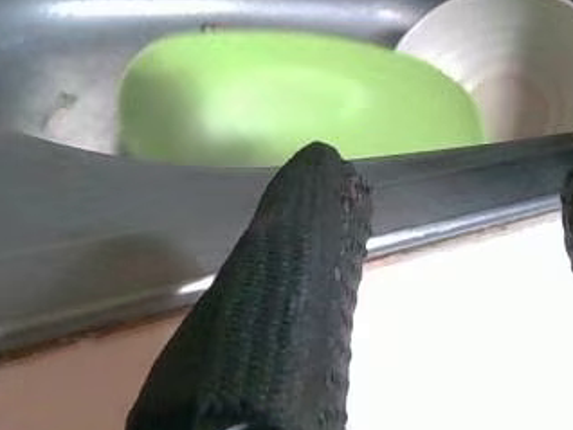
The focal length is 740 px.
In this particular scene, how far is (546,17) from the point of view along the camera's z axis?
1.554ft

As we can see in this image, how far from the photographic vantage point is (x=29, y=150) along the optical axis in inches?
6.77

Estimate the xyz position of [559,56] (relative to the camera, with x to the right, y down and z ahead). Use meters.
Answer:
(0.190, -0.109, 0.479)

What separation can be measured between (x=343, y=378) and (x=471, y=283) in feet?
0.337

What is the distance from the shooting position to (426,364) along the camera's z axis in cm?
15.8

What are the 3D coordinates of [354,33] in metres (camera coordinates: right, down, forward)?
(0.053, -0.142, 0.561)

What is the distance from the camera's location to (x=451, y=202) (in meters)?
0.186

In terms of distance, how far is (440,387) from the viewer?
0.509ft

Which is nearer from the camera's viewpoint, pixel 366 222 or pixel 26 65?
pixel 366 222

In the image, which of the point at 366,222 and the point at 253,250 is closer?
the point at 253,250

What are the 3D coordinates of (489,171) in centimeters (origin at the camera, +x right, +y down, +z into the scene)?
(5.6, -1.1, 19.6)

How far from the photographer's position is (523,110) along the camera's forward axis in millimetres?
503

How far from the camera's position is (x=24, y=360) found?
0.459 feet

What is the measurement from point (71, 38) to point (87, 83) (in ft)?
0.117

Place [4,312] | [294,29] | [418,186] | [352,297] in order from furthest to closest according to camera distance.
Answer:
[294,29], [418,186], [4,312], [352,297]

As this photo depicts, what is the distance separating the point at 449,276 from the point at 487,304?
0.011 meters

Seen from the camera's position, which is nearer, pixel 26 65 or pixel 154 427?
pixel 154 427

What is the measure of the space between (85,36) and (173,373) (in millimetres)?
455

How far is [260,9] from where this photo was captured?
21.13 inches

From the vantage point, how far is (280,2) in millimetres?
543

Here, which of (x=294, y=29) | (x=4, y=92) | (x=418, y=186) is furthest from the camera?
(x=294, y=29)

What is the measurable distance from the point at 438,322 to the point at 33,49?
381 millimetres
